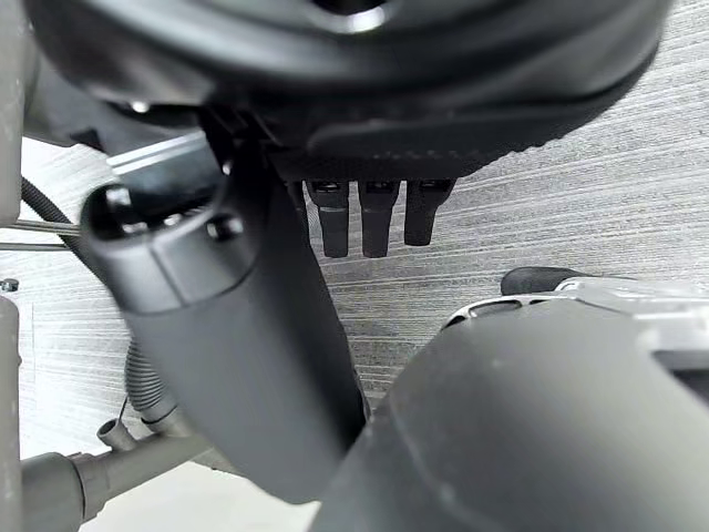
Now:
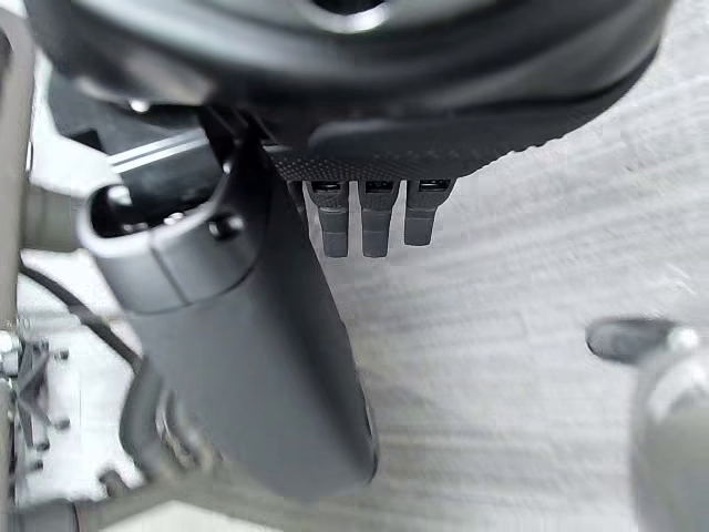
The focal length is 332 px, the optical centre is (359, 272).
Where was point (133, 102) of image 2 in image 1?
on the gripper
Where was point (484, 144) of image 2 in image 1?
on the gripper
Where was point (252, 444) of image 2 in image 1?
on the gripper
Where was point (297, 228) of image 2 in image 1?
on the gripper
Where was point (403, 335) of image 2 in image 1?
[416, 295]
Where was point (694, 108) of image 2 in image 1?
out of view
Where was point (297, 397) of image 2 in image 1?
on the gripper
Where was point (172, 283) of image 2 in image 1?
on the gripper
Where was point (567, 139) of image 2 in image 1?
[628, 102]
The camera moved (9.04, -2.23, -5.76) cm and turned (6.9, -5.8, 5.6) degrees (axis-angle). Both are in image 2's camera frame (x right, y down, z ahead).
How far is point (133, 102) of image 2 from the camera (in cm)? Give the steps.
Same point in image 1: it moves with the camera, so can't triangulate
Depth ≈ 4.4 cm
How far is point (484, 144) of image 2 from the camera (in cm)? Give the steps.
Same point in image 1: it moves with the camera, so can't triangulate
Depth ≈ 6.1 cm
